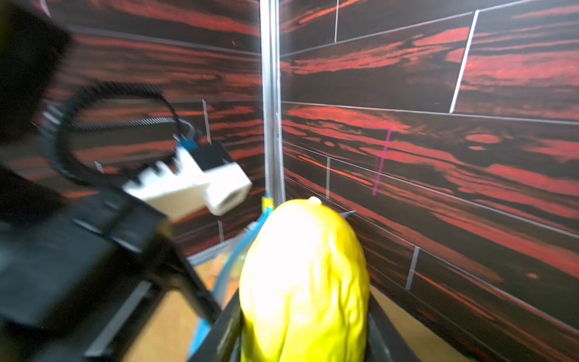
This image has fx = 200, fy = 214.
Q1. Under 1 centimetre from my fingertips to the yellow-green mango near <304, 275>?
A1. no

